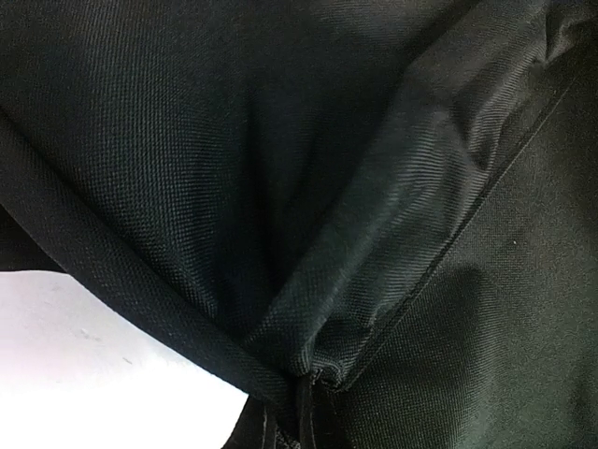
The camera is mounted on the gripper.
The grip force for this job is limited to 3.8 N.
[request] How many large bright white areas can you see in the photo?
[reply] Just one
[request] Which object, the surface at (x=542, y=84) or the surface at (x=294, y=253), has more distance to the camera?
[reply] The surface at (x=542, y=84).
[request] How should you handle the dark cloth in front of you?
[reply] Pinch it gently and lift it slowly so it doesn't snag or slip.
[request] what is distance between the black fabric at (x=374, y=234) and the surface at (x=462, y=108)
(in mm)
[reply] 81 mm.
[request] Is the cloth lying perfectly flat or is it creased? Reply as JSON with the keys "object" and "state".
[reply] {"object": "cloth", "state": "creased"}
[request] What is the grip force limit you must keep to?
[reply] 3.8 N
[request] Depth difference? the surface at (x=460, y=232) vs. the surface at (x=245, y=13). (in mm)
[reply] 37 mm.
